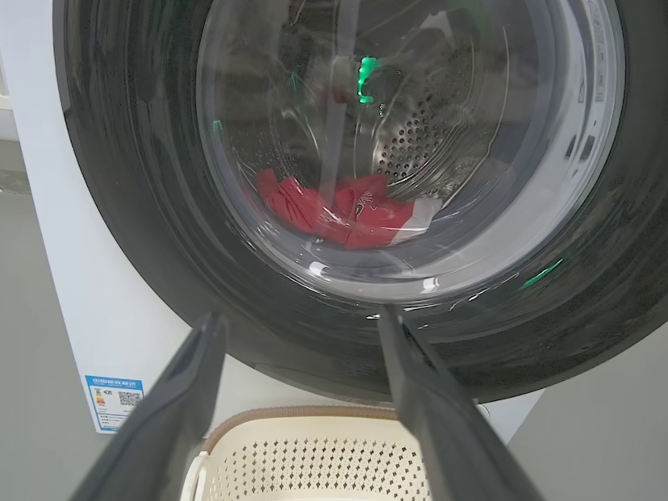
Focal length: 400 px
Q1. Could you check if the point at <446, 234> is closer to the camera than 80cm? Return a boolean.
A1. True

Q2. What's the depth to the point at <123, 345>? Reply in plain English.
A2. Estimated at 39.9cm.

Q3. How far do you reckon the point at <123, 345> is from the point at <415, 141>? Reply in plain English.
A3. 35.7cm

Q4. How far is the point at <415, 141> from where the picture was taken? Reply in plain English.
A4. I'd say 37.3cm.

